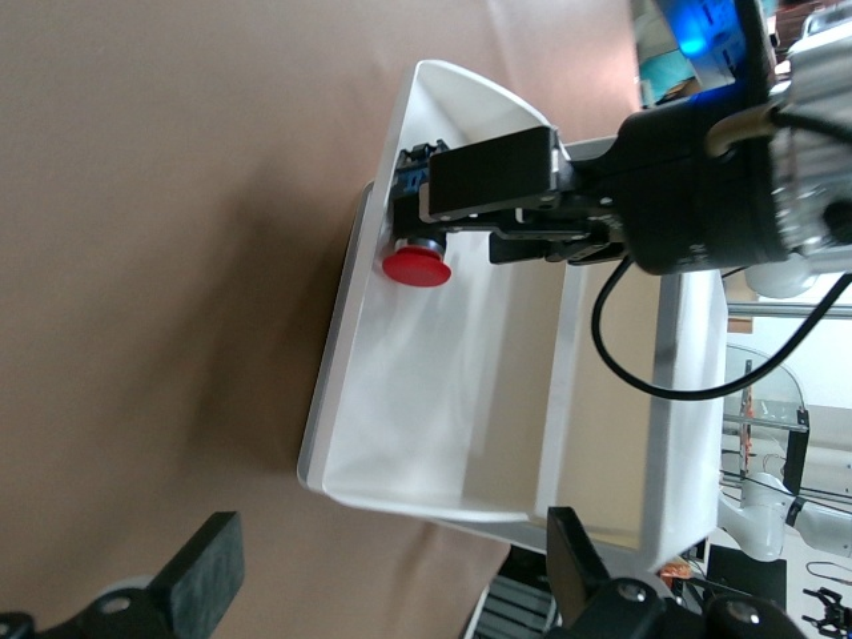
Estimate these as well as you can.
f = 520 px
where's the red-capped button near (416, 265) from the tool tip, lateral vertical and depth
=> 0.2 cm to the right, 8.5 cm up and 13.9 cm forward.
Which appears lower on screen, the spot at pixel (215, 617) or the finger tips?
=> The spot at pixel (215, 617).
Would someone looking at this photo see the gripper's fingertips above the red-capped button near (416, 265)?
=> No.
